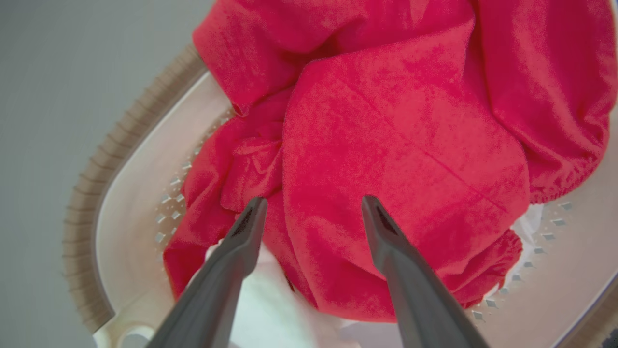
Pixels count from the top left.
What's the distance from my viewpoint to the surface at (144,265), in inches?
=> 5.7 in
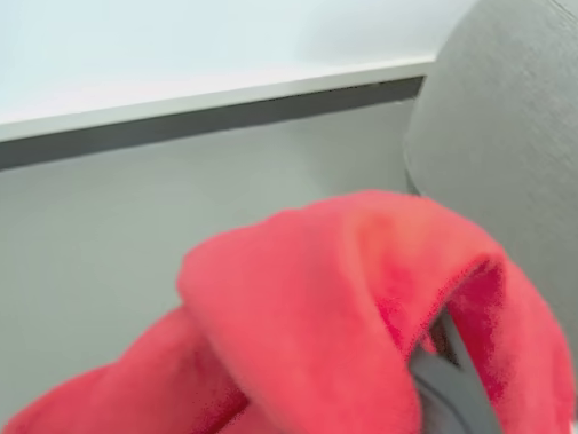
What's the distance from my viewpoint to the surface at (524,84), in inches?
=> 16.2 in
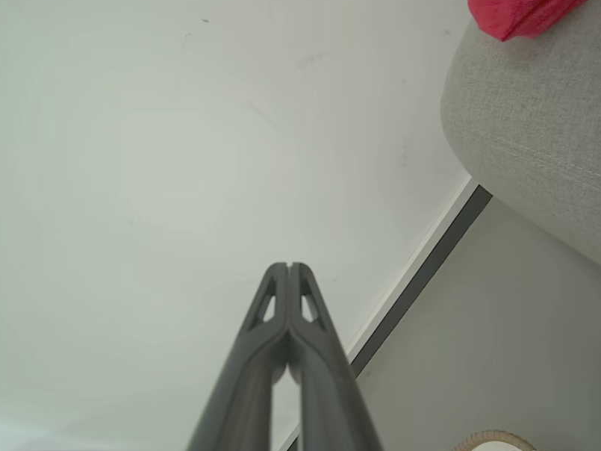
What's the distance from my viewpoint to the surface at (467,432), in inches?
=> 22.7 in
